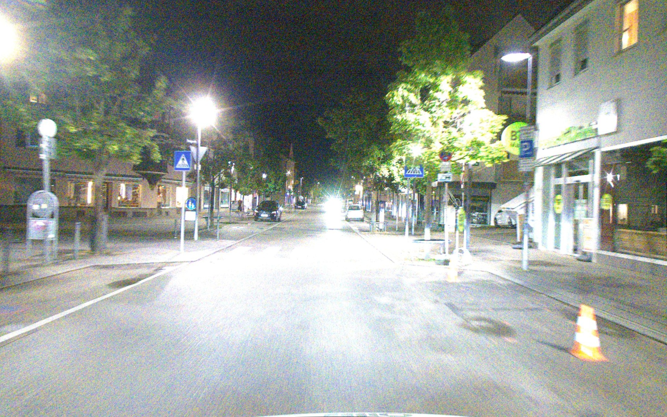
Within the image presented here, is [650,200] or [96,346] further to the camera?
[650,200]

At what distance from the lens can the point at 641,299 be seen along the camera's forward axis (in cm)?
933

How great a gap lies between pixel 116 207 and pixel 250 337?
40.1m

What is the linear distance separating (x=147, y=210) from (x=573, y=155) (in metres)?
36.3

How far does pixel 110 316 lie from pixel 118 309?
20.4 inches

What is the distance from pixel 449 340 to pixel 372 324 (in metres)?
1.23

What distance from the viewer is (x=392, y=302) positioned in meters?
9.28

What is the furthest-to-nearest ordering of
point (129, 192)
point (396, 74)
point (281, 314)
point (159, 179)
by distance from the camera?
point (129, 192), point (159, 179), point (396, 74), point (281, 314)

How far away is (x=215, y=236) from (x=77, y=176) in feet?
63.6

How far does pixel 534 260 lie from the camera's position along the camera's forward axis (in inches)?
627

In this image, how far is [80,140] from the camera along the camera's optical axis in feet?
48.3

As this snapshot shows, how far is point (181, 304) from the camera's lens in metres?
8.81

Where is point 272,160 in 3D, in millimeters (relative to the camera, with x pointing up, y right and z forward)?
(5248, -8185, 68802)

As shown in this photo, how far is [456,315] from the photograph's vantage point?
8103 mm

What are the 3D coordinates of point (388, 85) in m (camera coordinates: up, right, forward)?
(3.45, 1.51, 16.93)

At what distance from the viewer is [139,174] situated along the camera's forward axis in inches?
1763

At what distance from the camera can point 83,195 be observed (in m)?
45.7

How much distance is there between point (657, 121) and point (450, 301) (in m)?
7.21

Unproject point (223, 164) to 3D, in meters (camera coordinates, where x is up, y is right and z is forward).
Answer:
(2.32, -6.83, 33.31)

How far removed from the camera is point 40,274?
1172cm

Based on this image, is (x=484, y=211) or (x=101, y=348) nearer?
(x=101, y=348)

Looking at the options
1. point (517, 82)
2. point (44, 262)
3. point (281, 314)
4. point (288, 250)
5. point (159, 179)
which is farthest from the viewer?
point (159, 179)

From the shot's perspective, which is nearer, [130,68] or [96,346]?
[96,346]
